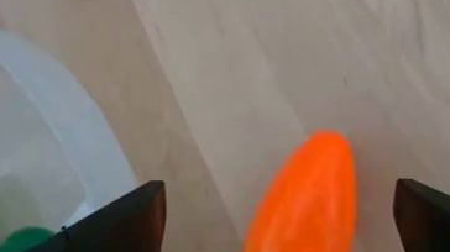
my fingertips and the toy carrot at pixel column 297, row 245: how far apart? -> About 3cm straight-line.
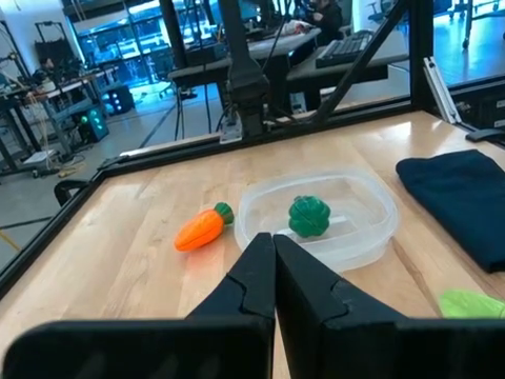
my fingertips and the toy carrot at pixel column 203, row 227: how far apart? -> About 34cm straight-line.
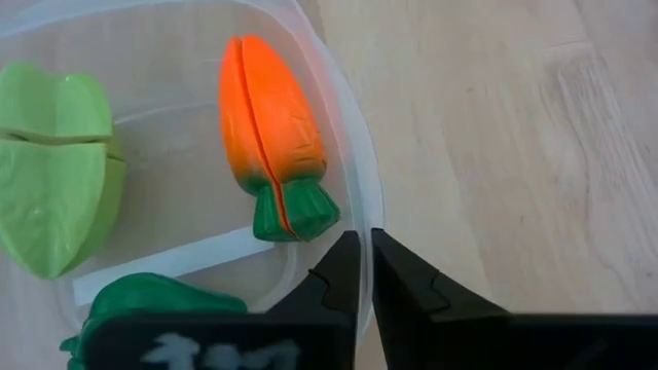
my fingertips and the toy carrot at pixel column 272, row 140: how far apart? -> About 5cm straight-line.
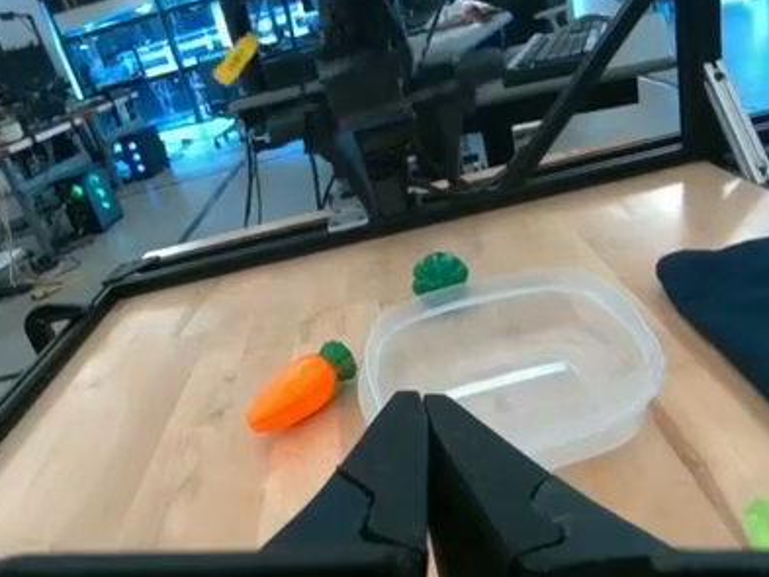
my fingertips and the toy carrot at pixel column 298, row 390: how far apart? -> About 34cm straight-line.
